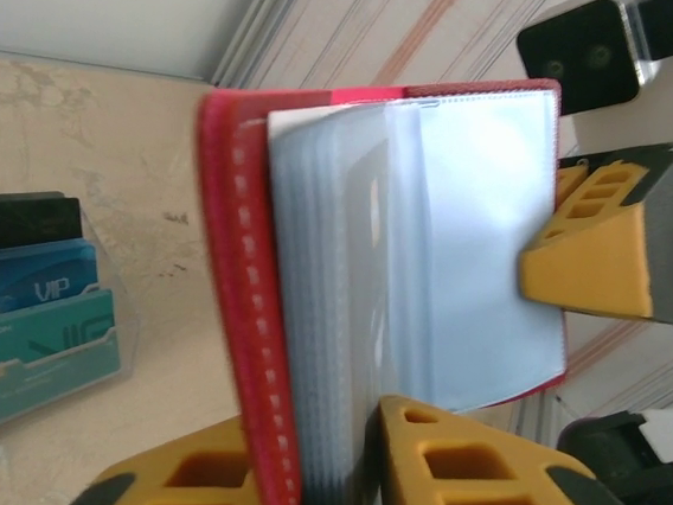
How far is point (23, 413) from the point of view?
266 millimetres

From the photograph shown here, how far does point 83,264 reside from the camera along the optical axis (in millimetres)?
307

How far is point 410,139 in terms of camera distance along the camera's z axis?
0.119 m

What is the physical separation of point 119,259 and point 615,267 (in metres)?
0.380

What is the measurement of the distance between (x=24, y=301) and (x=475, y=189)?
0.904 feet

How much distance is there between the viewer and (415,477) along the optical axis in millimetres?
62

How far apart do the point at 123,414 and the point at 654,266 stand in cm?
31.1

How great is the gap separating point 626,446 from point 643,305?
0.341m

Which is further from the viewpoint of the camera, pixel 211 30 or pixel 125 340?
pixel 211 30

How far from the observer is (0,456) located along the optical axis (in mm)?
250

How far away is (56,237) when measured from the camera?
1.005ft

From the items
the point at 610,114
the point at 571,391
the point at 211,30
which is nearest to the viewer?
the point at 610,114

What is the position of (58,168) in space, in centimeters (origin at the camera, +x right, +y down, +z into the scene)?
(-26.6, -8.0, 43.4)

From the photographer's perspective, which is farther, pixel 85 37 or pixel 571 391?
pixel 571 391

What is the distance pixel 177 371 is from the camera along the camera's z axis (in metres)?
0.356

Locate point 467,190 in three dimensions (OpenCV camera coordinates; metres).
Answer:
(0.037, -0.018, 0.130)

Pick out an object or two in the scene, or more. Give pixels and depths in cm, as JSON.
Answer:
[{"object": "credit cards", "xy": [33, 323], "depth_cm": 26.7}]

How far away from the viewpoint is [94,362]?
0.301 meters
